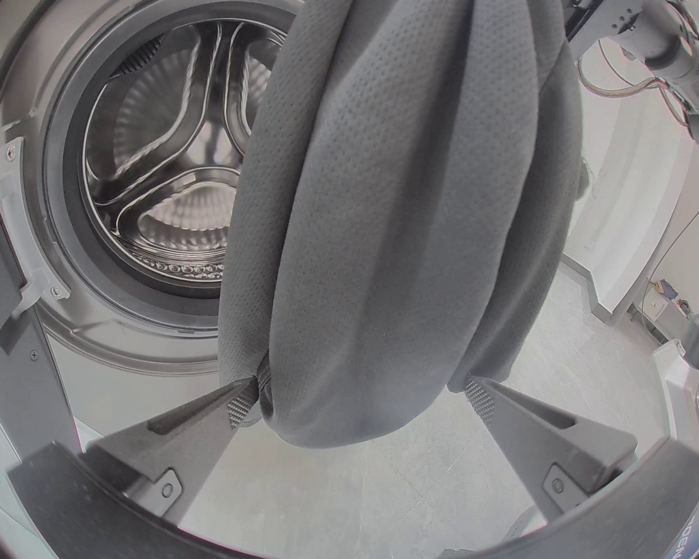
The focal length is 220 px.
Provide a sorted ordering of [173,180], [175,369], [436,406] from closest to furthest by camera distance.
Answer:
1. [175,369]
2. [173,180]
3. [436,406]

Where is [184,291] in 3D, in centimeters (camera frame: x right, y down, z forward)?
(-19.0, 1.6, 22.3)

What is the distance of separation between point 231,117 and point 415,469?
790 millimetres

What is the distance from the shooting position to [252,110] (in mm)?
312

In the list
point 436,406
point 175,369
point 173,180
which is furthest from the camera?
point 436,406

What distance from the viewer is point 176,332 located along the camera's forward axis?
0.196 meters

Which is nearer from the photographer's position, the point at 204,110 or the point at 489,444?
the point at 204,110

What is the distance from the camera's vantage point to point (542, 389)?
23.49 inches

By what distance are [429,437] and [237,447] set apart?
43.8cm

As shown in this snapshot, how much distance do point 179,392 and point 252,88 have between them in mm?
476

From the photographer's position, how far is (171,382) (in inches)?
8.49

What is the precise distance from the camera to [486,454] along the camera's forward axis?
0.422m

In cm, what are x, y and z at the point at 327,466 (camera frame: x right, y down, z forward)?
(-4.8, 39.2, 38.6)

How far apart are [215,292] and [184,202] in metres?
0.232

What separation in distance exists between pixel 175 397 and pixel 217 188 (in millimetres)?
354

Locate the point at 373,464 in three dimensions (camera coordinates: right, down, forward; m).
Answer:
(0.048, 0.402, 0.402)

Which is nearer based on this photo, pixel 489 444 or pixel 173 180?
pixel 173 180

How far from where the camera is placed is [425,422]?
498mm

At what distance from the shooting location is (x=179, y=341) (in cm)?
20.3

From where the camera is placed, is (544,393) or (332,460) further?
(544,393)

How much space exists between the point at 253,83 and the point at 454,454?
2.897 feet

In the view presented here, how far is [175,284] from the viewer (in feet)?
0.710

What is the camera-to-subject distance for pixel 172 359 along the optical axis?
206 mm
